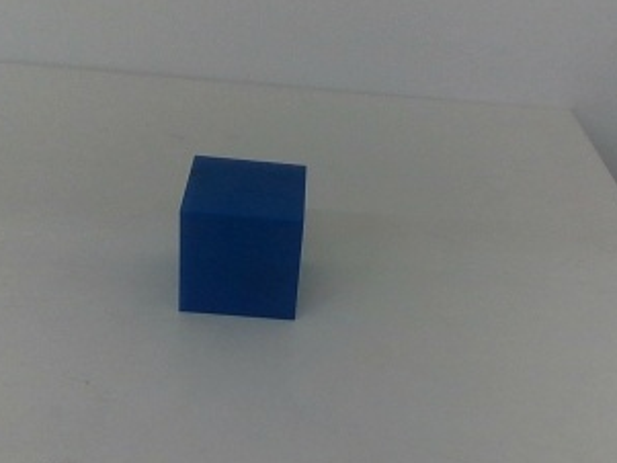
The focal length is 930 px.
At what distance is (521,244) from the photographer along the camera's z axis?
49.1 cm

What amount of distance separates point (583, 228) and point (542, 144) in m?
0.10

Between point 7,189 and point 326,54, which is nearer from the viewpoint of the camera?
point 7,189

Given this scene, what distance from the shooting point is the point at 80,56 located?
2.086 ft

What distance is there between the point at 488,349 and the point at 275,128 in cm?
22.4

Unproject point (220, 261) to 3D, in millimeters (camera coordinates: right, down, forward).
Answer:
(-37, 13, 395)

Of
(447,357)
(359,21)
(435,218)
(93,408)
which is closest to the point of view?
(93,408)

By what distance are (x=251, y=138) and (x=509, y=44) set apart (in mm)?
202

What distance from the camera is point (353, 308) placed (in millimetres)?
422

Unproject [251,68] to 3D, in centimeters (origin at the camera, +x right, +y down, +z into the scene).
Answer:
(-3.9, -11.1, 64.4)

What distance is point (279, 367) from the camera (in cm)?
37.9

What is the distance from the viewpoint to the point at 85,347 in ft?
1.23

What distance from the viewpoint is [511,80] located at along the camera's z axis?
651mm

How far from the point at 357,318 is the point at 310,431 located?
7.8cm

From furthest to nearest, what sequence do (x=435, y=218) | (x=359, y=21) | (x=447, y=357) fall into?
1. (x=359, y=21)
2. (x=435, y=218)
3. (x=447, y=357)

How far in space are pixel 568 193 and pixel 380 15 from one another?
17.9 cm

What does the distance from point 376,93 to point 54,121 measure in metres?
0.22

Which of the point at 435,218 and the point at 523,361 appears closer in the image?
the point at 523,361

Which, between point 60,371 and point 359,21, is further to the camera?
point 359,21

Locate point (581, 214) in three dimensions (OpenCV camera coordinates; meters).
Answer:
(0.156, -0.010, 0.529)

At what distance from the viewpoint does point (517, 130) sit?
2.031 feet

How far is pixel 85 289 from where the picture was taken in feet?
1.34

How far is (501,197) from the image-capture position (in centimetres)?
53.4
